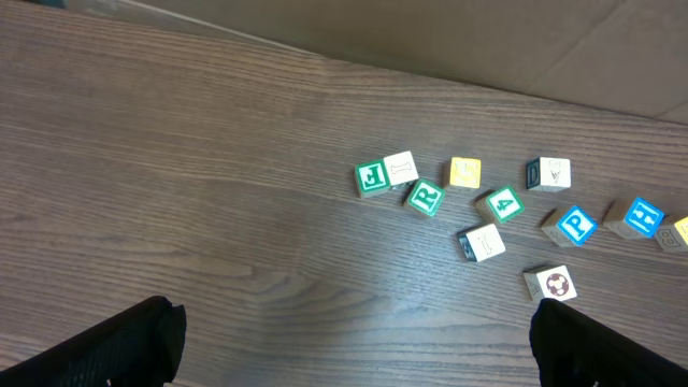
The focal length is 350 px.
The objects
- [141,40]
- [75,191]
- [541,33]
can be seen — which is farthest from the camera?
[141,40]

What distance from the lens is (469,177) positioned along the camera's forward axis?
354 mm

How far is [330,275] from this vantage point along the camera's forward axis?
0.368 metres

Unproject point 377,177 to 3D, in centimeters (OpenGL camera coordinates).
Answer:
(3.3, 1.7, -35.5)

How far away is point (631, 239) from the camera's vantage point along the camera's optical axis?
14.60 inches

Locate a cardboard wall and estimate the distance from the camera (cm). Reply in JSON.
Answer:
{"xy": [484, 44], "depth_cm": 34.7}

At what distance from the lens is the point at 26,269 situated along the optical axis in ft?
1.219

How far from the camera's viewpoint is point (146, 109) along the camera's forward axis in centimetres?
40.6

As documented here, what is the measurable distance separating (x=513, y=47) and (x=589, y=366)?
34.5 cm

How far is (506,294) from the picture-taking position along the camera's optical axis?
36.2 centimetres

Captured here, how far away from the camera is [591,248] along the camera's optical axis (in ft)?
1.212

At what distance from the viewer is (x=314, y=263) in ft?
1.215

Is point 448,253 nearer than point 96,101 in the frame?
Yes

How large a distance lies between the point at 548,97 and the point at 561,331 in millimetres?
403

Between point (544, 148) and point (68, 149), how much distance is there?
0.543m

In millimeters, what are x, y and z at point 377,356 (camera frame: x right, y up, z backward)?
(33, -164, -352)

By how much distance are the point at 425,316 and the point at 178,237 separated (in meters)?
0.275

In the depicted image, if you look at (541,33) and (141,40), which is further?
(141,40)
